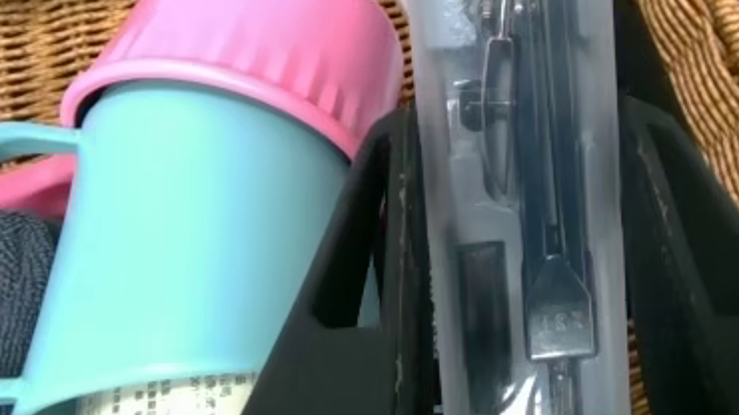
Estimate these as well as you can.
Looking through the camera, the spot at pixel (x=188, y=30) is about one hundred fifty-nine millimetres away.
The spot at pixel (x=4, y=216) is more remote from the camera than the teal cup located at (x=156, y=288) by thirty-three millimetres.
The spot at pixel (x=82, y=34) sits deeper in the scene than the spot at pixel (x=250, y=24), by ninety-five millimetres.
In camera coordinates, the spot at pixel (x=412, y=146) has a depth of one hundred ten millimetres.
